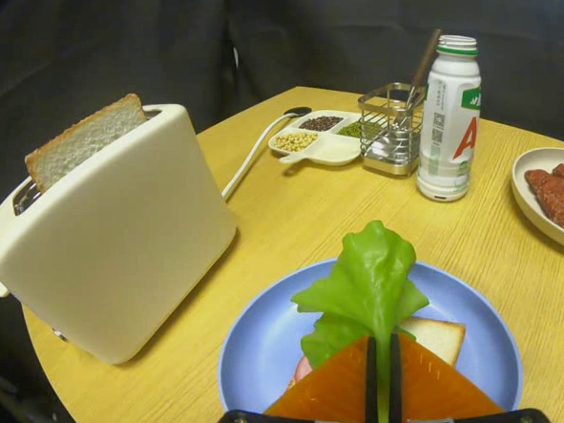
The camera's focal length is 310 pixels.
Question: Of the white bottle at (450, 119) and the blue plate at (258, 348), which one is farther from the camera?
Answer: the white bottle

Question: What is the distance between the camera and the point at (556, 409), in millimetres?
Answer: ~110 mm

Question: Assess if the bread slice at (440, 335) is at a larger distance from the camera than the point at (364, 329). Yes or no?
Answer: yes

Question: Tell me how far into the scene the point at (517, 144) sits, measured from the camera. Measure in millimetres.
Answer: ~389 mm

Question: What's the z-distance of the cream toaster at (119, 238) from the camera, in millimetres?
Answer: ~212 mm

